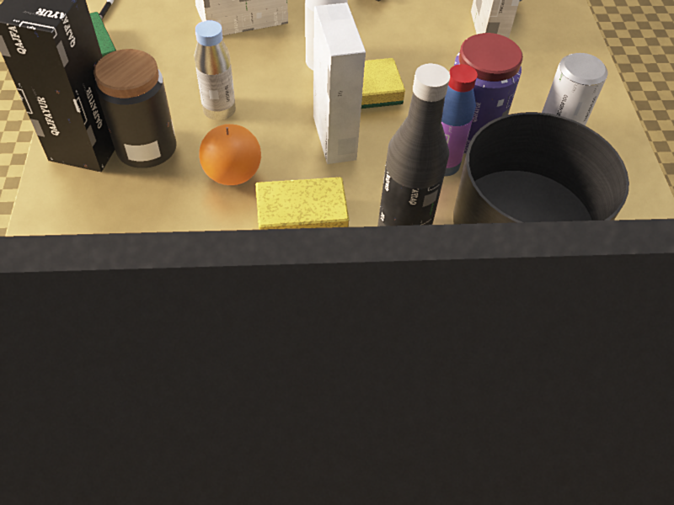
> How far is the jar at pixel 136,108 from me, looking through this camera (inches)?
29.7
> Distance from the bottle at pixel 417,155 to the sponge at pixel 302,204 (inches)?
6.4
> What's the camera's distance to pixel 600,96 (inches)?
37.1
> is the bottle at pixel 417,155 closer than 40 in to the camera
Yes.
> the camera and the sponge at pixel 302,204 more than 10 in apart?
Yes.
